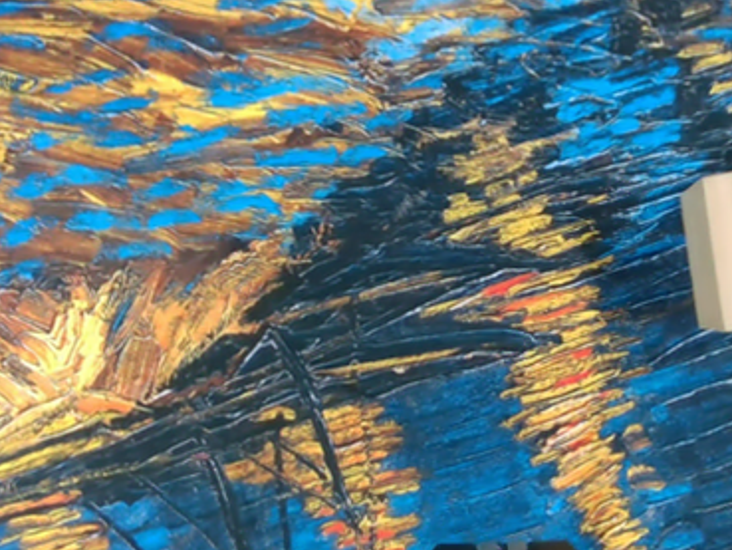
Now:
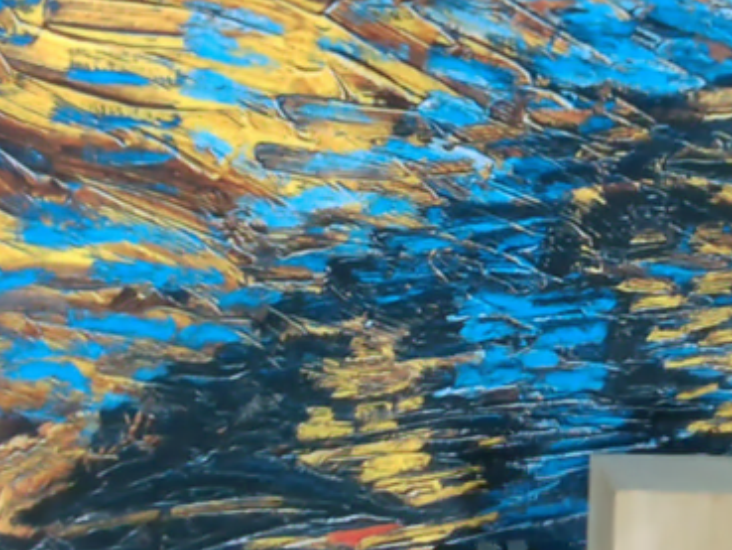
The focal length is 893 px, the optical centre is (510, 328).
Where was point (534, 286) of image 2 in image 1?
[609, 67]
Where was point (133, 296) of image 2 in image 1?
[302, 134]
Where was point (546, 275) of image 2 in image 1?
[617, 56]
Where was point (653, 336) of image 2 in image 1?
[715, 89]
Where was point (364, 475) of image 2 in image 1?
[501, 239]
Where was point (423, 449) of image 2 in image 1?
[544, 212]
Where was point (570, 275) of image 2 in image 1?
[637, 52]
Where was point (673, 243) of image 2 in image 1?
[717, 9]
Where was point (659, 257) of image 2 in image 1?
[708, 23]
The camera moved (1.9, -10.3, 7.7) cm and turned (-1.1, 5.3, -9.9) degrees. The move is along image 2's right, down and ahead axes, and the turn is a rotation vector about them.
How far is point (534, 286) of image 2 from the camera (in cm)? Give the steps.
Same point in image 1: (609, 67)
Lens distortion: small
With the camera's turn undone = (609, 67) rotated by (1.1, -5.3, 9.9) degrees = (571, 64)
Shift in y = 64 - 286 = -222 px
Pixels from centre = 64 - 328 = -264 px
Depth = (focal length * move down - pixels from centre * move ahead) / shift = (893 * (-10.3) - (-264) * 7.7) / (-222) = (-9197.9 - (-2032.8)) / (-222) = -7165.1 / (-222) = 32.3 cm
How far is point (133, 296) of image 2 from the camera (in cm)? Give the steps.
Same point in image 1: (302, 134)
Lens distortion: small
With the camera's turn undone = (302, 134) rotated by (1.1, -5.3, 9.9) degrees = (251, 70)
Shift in y = 70 - 296 = -226 px
Pixels from centre = 70 - 328 = -258 px
Depth = (focal length * move down - pixels from centre * move ahead) / shift = (893 * (-10.3) - (-258) * 7.7) / (-226) = (-9197.9 - (-1986.6)) / (-226) = -7211.3 / (-226) = 31.9 cm
